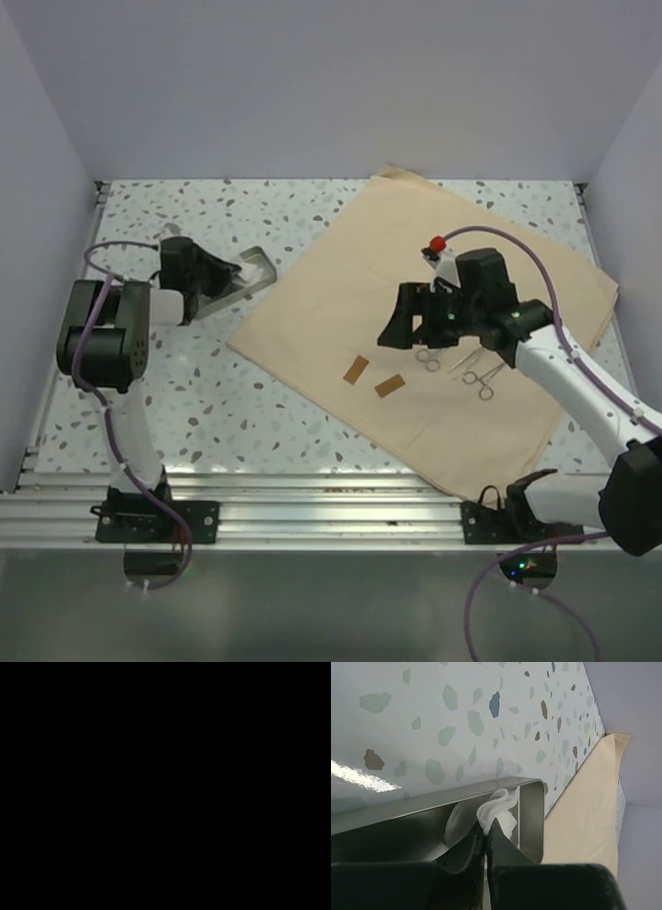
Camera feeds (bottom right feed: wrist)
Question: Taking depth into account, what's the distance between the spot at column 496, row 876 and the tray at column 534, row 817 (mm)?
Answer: 175 mm or so.

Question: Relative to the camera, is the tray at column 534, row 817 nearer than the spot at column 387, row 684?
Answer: no

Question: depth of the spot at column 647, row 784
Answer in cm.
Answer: It's about 60.8 cm away.

